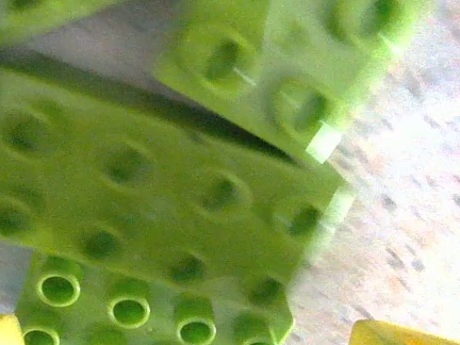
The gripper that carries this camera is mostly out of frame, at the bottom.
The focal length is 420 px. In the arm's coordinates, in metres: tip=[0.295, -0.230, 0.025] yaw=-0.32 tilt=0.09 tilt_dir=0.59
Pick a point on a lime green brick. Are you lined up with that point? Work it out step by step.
Lime green brick: at (289, 33)
Going straight down, the gripper lands at: (184, 340)
Gap right in the picture ≈ 0.015 m
Gap up in the picture ≈ 0.065 m
Picture right, in the arm's axes = (cos(yaw), sin(yaw)) = (cos(-0.32), sin(-0.32)) = (0.949, -0.315)
Picture up, in the arm's axes = (-sin(yaw), cos(yaw)) = (0.315, 0.949)
Move = gap right × picture right + gap up × picture up = 0.015 × (0.949, -0.315) + 0.065 × (0.315, 0.949) = (0.035, 0.057) m
New position = tip + move = (0.295, -0.230) + (0.035, 0.057) = (0.330, -0.173) m
Distance to move = √(0.035² + 0.057²) = 0.067 m
Lined up (within 0.02 m)? 0.067 ≥ 0.02, so no
